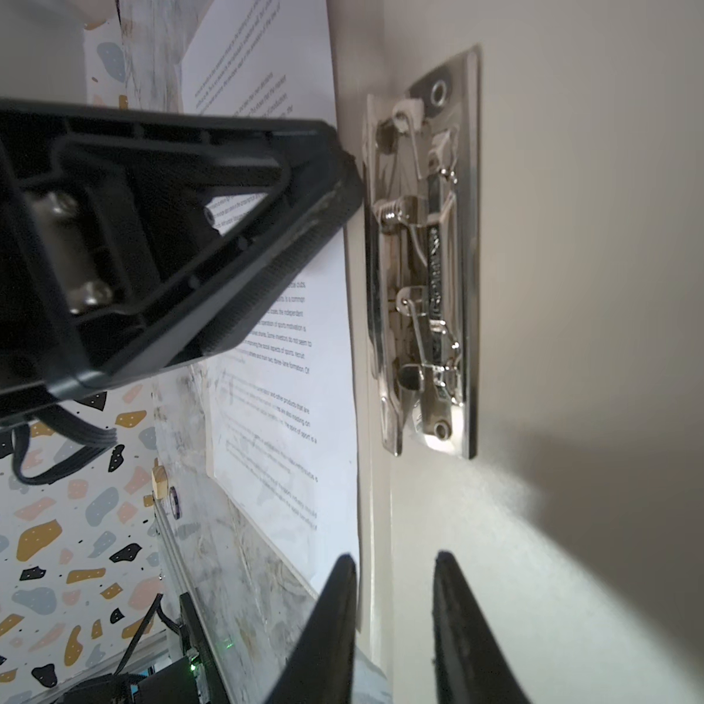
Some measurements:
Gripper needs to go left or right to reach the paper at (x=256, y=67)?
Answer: Left, no doubt.
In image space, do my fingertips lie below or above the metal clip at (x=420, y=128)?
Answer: In the picture, the fingertips are below the metal clip at (x=420, y=128).
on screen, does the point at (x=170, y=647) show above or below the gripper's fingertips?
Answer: The point at (x=170, y=647) appears below the gripper's fingertips in the shot.
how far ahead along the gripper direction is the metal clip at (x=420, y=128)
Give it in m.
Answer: About 0.063 meters along the axis.
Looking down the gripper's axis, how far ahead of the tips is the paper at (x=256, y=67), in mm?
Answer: 162 millimeters along the approach axis.
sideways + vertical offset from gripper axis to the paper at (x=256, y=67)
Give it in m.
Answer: Go 0.063 meters to the left and 0.115 meters up.
